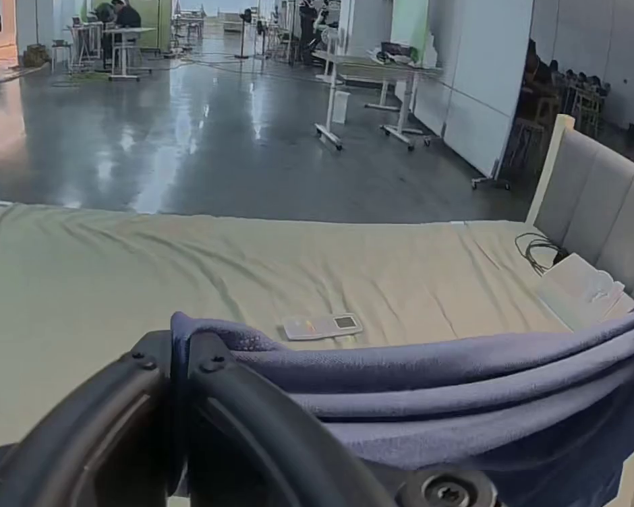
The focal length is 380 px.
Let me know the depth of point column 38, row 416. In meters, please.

0.44

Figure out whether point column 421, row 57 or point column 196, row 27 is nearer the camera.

point column 421, row 57

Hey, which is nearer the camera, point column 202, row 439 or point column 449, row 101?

point column 202, row 439

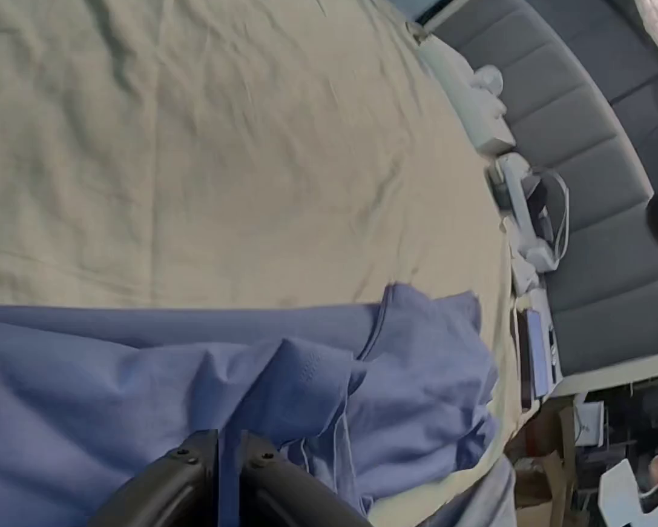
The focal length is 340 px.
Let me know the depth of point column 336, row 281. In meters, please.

0.25

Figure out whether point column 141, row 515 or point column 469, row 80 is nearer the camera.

point column 141, row 515

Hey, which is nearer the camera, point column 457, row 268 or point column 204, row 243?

point column 204, row 243

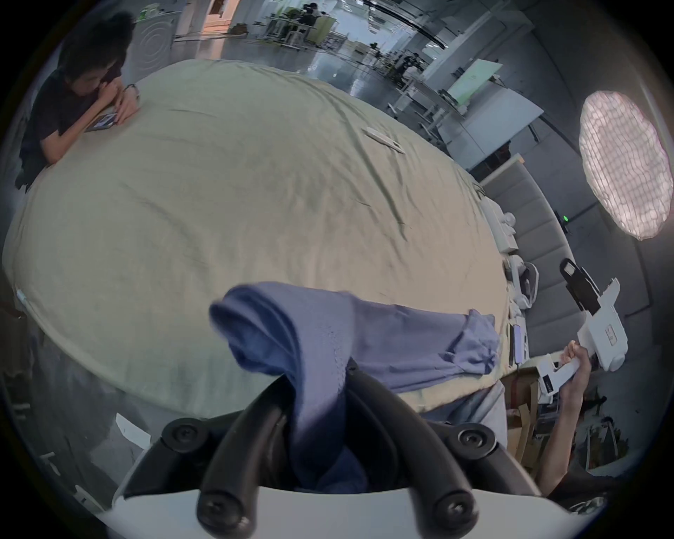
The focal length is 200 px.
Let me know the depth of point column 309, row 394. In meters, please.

0.07

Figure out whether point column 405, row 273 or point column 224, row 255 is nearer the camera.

point column 224, row 255

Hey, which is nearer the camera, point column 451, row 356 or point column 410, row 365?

point column 410, row 365

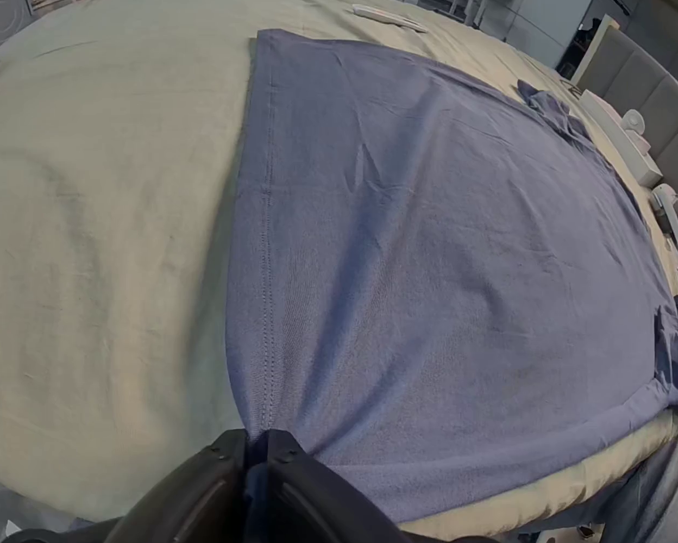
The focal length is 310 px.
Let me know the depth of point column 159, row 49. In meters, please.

0.28

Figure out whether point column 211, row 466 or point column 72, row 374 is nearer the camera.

point column 211, row 466

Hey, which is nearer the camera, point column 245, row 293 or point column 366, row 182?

point column 245, row 293

